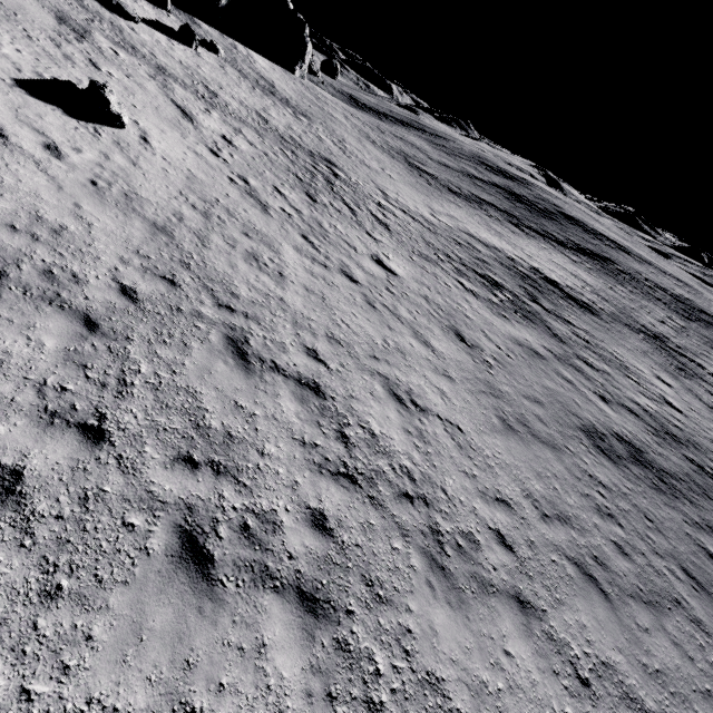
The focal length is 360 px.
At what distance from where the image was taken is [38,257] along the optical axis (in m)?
6.66

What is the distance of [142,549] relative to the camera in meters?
4.48

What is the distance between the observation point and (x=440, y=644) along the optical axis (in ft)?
17.9

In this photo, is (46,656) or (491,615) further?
(491,615)

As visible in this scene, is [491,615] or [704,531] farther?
[704,531]

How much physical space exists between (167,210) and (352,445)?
845 centimetres

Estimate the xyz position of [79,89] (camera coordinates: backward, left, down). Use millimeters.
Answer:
(-12320, 9567, -9221)

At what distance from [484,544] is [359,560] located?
2.96 m

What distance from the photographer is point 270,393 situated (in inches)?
289

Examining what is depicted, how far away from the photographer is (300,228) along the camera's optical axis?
14.2 m

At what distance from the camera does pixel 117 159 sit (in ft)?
34.5

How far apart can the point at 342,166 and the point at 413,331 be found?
19339mm

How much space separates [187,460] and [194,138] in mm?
14960

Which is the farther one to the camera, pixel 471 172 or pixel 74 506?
pixel 471 172

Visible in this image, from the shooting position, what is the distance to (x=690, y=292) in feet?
157

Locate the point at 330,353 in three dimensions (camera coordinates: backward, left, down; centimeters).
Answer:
(-930, 68, -7)

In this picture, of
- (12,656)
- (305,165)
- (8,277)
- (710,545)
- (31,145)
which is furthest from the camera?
(305,165)

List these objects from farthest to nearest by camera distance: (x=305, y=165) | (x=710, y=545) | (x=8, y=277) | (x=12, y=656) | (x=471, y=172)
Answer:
(x=471, y=172) > (x=305, y=165) > (x=710, y=545) > (x=8, y=277) > (x=12, y=656)

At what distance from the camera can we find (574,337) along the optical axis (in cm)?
2050

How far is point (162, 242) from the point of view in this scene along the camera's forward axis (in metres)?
8.97

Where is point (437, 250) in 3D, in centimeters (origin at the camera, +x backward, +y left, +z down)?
(-2170, -492, -648)

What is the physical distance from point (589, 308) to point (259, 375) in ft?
90.9

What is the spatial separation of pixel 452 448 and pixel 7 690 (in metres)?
8.01
